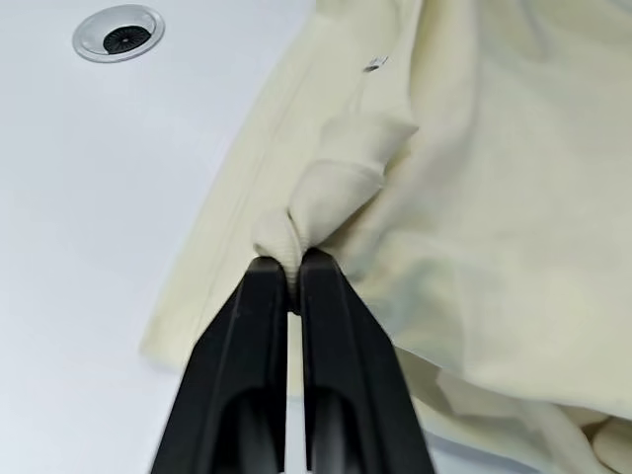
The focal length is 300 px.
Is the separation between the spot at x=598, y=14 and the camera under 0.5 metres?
Yep.

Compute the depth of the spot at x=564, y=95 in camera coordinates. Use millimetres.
I'd say 175 millimetres.

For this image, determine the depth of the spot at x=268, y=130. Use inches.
Approximately 7.0 inches.

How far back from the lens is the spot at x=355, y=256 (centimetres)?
It's about 10.2 centimetres away.

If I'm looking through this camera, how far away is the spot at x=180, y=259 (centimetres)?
About 14.4 centimetres from the camera.

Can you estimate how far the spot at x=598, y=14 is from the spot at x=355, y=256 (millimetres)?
Close to 271 millimetres.

